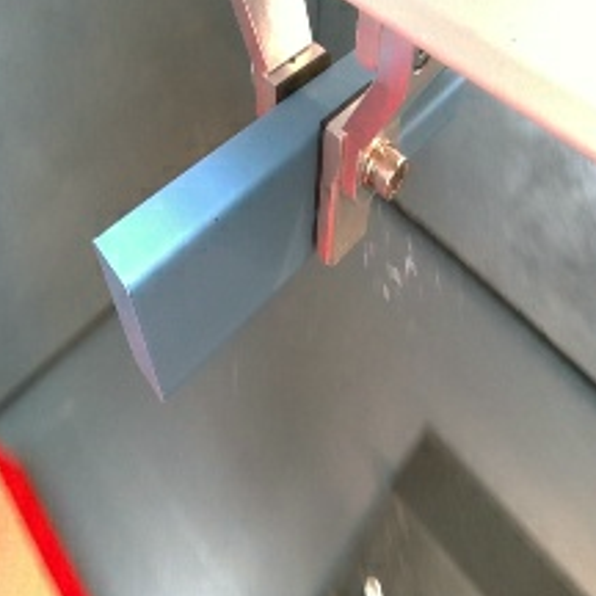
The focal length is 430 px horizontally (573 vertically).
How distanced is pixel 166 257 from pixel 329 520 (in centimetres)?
20.9

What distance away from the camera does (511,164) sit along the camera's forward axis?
32.9 cm

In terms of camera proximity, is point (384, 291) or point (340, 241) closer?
point (340, 241)

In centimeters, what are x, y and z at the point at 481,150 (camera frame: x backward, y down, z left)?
(-33.8, -8.6, -14.3)

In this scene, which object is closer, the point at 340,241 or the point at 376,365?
the point at 340,241

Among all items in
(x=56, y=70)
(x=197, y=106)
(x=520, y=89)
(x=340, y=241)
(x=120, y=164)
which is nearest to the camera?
(x=520, y=89)

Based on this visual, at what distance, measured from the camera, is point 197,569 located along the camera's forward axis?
25.4 cm

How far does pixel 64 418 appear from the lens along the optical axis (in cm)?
28.5

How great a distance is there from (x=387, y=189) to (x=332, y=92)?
0.032 metres

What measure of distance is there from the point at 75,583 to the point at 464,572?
22.4cm

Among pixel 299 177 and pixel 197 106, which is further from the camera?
pixel 197 106

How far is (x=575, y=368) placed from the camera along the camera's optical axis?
32.5cm

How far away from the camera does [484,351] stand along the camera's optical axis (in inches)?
12.85

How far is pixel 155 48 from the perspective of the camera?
1.027ft

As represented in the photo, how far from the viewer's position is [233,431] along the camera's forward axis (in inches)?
11.39

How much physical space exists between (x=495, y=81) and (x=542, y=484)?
0.939 ft

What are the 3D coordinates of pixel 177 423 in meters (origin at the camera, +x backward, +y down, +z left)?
(-0.289, 0.064, 0.081)

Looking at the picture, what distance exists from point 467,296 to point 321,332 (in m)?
0.121

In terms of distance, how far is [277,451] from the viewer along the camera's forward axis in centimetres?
28.6

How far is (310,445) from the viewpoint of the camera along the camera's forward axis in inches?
11.38

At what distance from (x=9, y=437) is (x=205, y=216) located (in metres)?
0.253

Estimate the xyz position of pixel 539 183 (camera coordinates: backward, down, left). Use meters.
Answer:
(-0.322, -0.064, -0.179)

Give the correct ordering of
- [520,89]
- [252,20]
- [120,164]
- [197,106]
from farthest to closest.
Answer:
1. [197,106]
2. [120,164]
3. [252,20]
4. [520,89]
